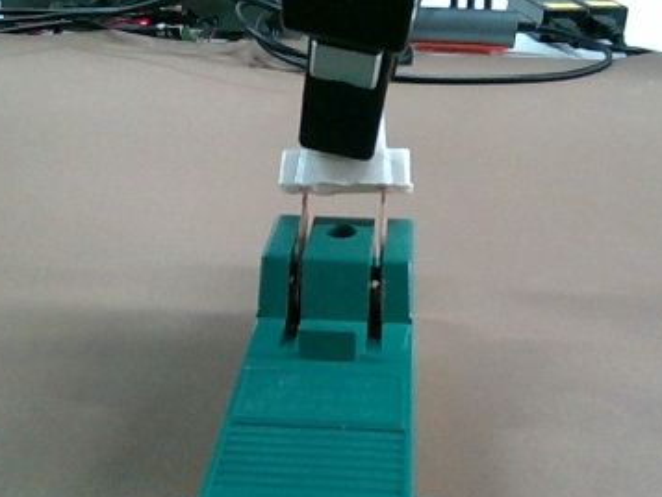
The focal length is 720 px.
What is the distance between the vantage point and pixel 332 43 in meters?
0.176

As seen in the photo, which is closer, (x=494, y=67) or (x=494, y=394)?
(x=494, y=394)

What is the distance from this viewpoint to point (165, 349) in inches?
9.32

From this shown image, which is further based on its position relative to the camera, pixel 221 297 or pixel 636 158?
pixel 636 158

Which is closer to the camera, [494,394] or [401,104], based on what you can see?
[494,394]

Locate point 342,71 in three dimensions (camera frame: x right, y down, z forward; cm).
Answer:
(0.3, -4.6, 19.0)

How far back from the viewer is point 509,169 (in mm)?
377

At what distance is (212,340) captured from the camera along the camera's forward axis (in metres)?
0.241

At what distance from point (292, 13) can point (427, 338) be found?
11.7 cm

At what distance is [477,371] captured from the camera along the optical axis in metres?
0.224

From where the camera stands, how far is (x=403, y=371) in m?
0.175

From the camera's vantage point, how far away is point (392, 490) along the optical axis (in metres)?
0.142

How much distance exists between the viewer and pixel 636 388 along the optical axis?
215 millimetres

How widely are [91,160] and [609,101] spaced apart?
1.111 feet

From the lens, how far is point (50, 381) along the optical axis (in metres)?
0.222

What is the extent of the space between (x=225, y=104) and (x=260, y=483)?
36.7cm

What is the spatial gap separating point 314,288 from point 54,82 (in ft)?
1.310

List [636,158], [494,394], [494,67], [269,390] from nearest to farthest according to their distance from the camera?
[269,390] < [494,394] < [636,158] < [494,67]

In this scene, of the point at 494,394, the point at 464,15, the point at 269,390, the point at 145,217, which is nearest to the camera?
the point at 269,390

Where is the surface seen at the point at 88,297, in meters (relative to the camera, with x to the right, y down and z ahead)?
(-0.088, 0.018, 0.266)

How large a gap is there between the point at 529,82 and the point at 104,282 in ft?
1.216

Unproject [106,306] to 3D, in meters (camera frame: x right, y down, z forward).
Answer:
(-0.080, 0.021, 0.261)

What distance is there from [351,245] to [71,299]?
0.122 m
